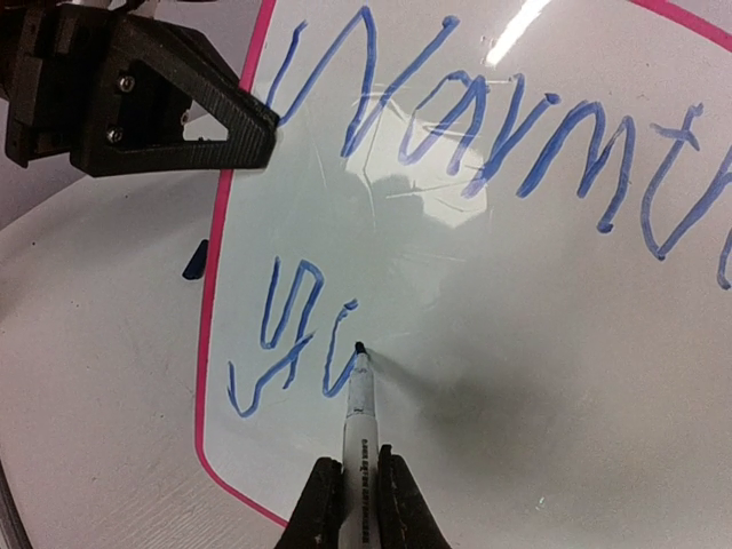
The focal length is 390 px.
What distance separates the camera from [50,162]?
0.40 m

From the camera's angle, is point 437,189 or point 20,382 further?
point 20,382

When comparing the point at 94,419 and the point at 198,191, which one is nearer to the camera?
the point at 94,419

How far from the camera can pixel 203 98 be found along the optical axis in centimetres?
12.3

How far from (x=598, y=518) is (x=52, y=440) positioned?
0.36 metres

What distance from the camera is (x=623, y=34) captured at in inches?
3.25

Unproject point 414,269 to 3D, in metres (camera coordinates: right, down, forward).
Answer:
(0.019, -0.002, 0.127)

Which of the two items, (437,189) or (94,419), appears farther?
(94,419)

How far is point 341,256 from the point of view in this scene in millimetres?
136

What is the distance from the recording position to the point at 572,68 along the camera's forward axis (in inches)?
3.63

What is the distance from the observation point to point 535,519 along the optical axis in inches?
5.18

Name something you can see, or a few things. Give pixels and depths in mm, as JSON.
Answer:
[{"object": "white marker", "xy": [360, 413], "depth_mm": 110}, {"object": "partial stroke", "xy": [296, 348], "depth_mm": 153}]

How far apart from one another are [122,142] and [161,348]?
20.1 centimetres

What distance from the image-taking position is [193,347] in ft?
0.95

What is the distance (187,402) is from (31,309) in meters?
0.21

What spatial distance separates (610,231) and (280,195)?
111mm

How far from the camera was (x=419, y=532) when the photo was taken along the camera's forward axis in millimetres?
61

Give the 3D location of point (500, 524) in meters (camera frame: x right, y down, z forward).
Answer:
(0.062, 0.107, 0.139)
